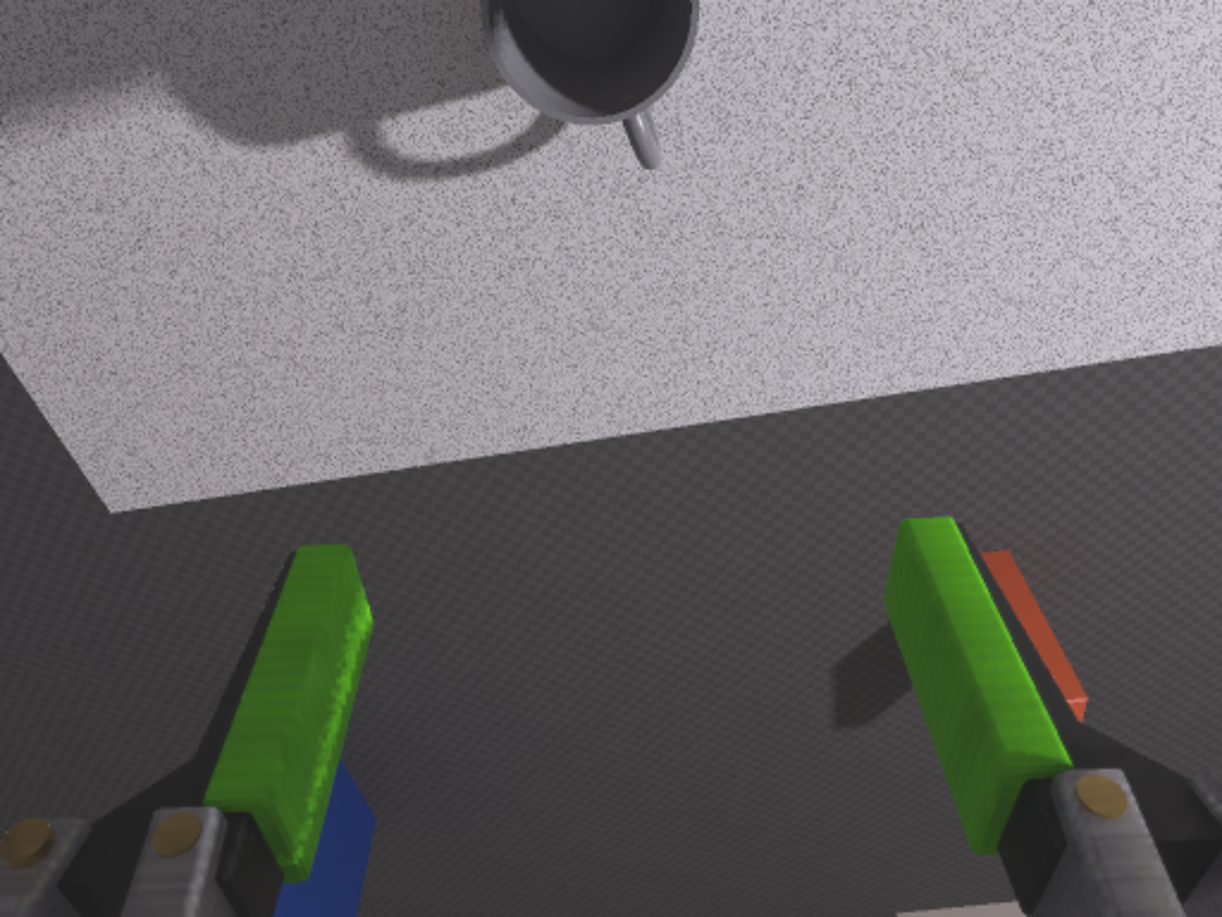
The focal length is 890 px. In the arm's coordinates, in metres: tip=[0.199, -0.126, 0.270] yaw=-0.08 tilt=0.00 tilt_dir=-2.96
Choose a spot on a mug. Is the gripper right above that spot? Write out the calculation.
Mug: pixel (593, 58)
Going straight down, the gripper lands at: (602, 15)
Offset right in the picture ≈ -0.006 m
Offset up in the picture ≈ -0.019 m
Picture right, in the arm's axes = (cos(yaw), sin(yaw)) = (cos(-0.08), sin(-0.08)) = (0.997, -0.080)
Picture up, in the arm's axes = (-sin(yaw), cos(yaw)) = (0.080, 0.997)
Move = offset right × picture right + offset up × picture up = -0.006 × (0.997, -0.080) + (-0.019) × (0.080, 0.997) = (-0.008, -0.018) m
New position = tip + move = (0.199, -0.126) + (-0.008, -0.018) = (0.191, -0.144) m
Length of the move = √((-0.008)² + (-0.018)²) = 0.01970 m
Lined up (within 0.02 m)? 0.01970 < 0.02, so yes
